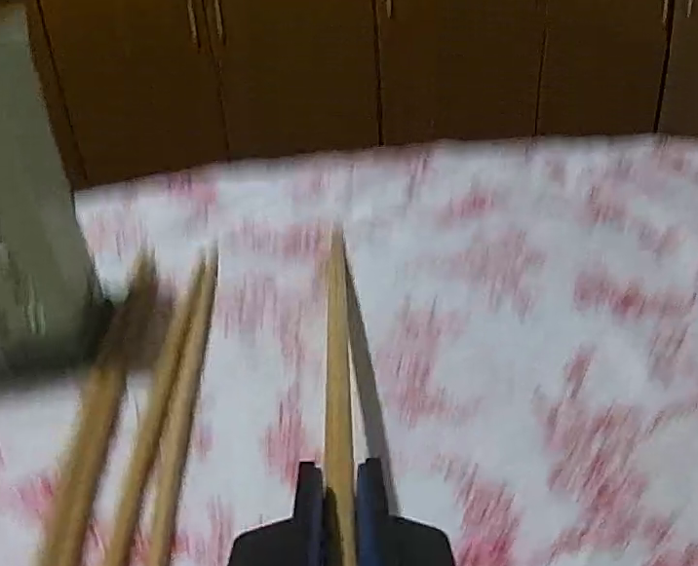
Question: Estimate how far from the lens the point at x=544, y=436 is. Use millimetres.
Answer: 204 mm

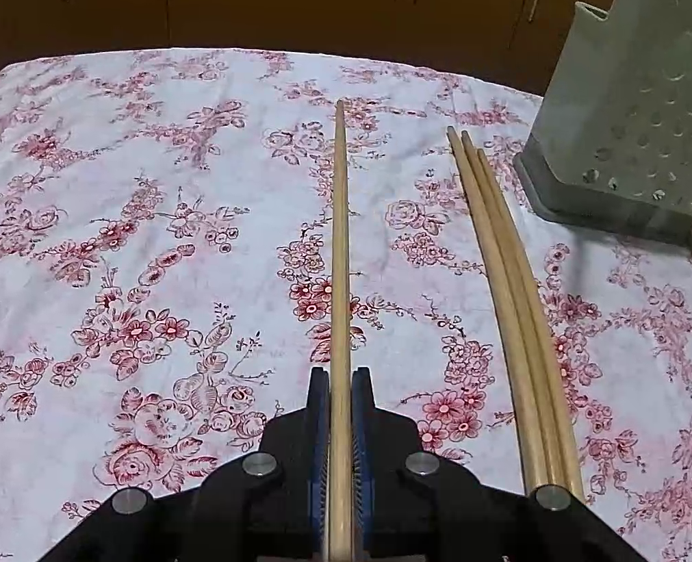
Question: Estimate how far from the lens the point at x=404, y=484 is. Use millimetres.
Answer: 73 mm

